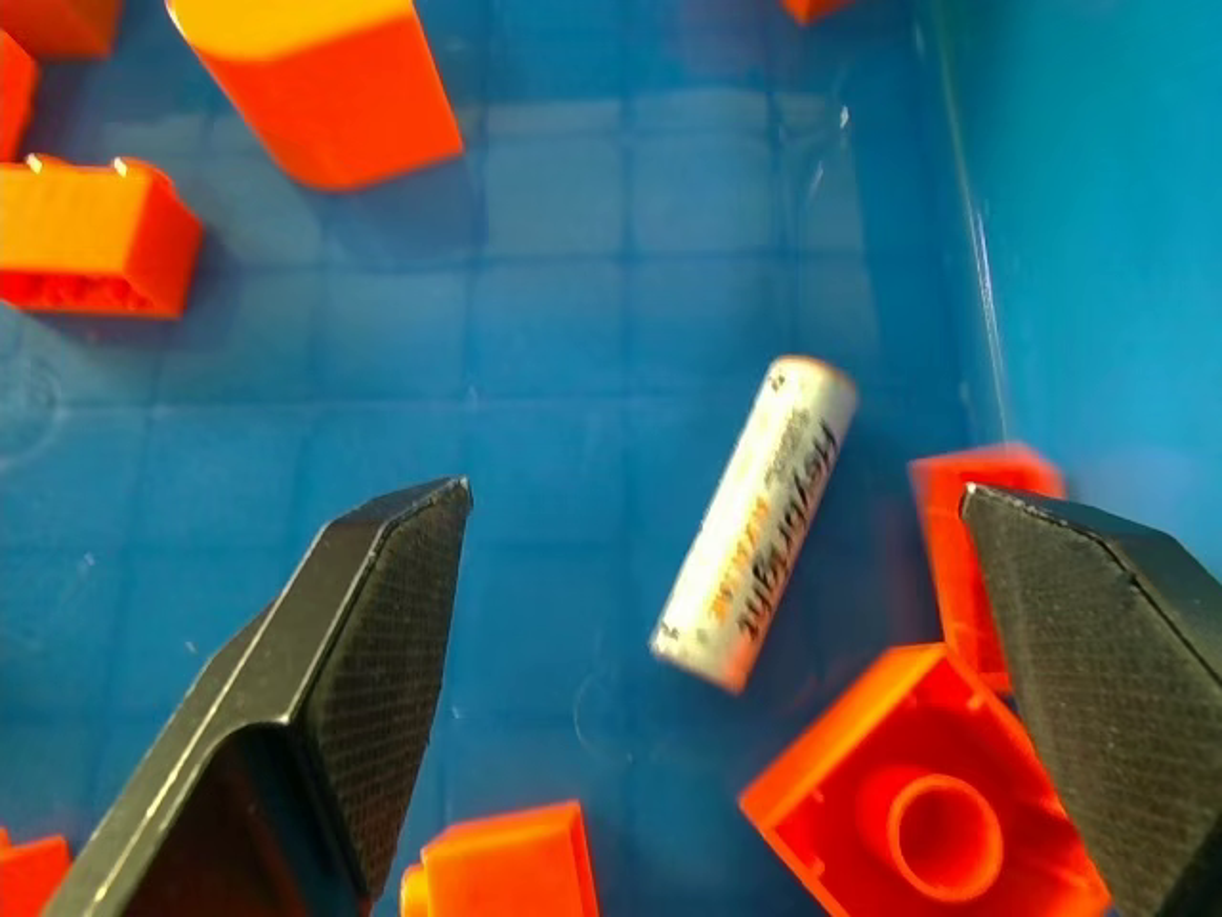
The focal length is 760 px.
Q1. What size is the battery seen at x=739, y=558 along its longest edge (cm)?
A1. 6.3

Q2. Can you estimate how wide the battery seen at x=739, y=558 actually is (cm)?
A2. 1.8

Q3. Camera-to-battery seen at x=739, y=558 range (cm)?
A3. 13.3

